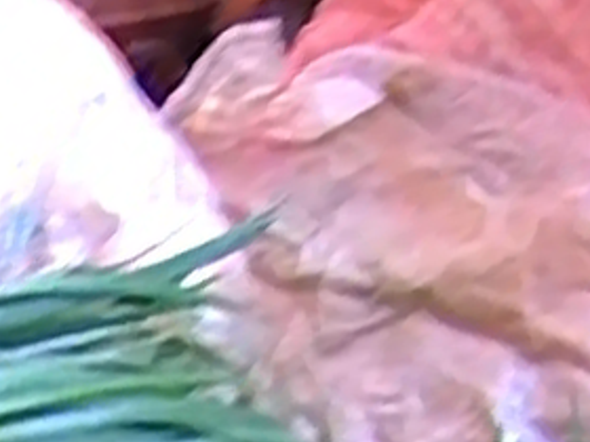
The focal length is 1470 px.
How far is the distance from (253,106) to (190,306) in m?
0.607

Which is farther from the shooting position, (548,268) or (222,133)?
(222,133)

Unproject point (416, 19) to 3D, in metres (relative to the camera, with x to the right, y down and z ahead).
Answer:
(0.130, -0.217, 1.605)

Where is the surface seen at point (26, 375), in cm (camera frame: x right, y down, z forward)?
(-13.1, 7.6, 71.8)

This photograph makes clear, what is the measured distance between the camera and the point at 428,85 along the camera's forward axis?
1.475 m

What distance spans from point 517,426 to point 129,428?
23.09 inches

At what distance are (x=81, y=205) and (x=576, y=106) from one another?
566 mm

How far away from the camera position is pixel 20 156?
3.603ft

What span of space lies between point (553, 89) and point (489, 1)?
115mm

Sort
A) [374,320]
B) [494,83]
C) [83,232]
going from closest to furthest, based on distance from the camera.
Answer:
[83,232] → [374,320] → [494,83]

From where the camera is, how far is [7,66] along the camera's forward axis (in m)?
1.147

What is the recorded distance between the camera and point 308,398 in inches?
51.57

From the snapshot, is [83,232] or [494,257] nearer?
[83,232]

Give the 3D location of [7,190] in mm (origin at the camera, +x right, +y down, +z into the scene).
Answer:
(-215, -22, 1091)

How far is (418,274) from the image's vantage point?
1374 mm

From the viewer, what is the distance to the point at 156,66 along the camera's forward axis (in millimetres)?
2212

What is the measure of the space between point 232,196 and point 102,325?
0.724 meters

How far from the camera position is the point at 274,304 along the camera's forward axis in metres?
1.375

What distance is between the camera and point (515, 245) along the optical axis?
1.353 metres

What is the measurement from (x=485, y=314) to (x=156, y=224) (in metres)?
0.334

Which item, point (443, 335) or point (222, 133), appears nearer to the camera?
point (443, 335)

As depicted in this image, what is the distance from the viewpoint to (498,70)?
58.59 inches

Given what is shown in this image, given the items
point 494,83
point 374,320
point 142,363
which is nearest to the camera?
point 142,363
